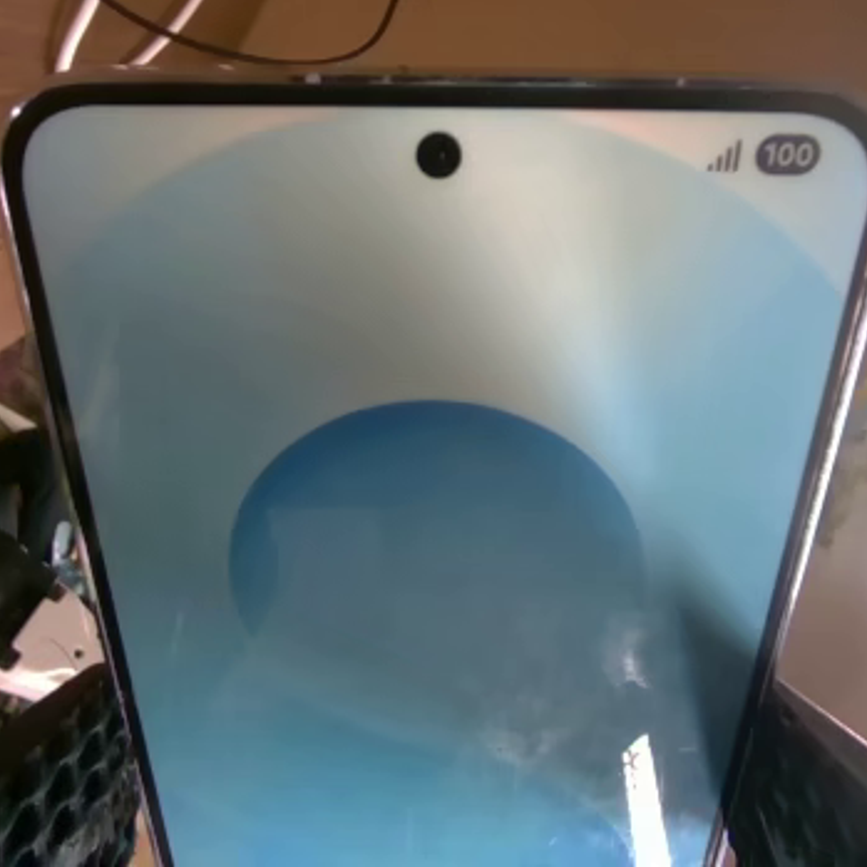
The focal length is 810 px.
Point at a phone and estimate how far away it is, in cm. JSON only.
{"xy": [450, 316], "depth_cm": 6.8}
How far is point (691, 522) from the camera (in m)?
0.075
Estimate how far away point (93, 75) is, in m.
0.061
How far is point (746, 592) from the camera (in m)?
0.078
